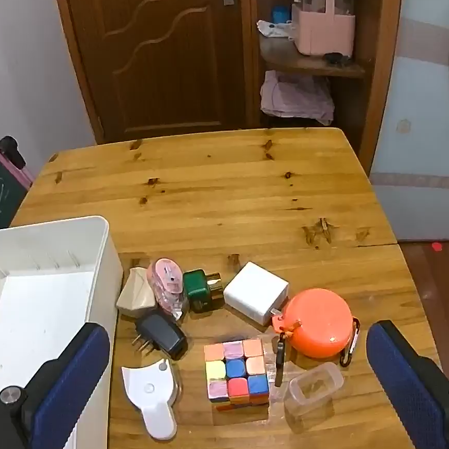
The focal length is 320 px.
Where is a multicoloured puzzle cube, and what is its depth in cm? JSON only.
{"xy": [235, 366], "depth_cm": 27.1}
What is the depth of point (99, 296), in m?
0.308
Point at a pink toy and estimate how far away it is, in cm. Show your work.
Pixel: (163, 273)
Edges: (157, 259), (181, 315)
Size in pixels = √((181 − 157)² + (315 − 259)²) = 61 px
Physical size ≈ 7.3 cm
Depth = focal length × physical size ÷ size in pixels = 320 × 7.3 ÷ 61 = 38.3 cm
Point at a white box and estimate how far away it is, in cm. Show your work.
Pixel: (255, 292)
Edges: (243, 313), (268, 271)
Size in pixels = √((268 − 243)² + (313 − 271)²) = 49 px
Physical size ≈ 5.6 cm
Depth = focal length × physical size ÷ size in pixels = 320 × 5.6 ÷ 49 = 36.6 cm
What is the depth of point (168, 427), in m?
0.267
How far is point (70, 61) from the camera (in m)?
1.248
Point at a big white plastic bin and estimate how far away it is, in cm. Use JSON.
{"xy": [23, 292], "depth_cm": 39.3}
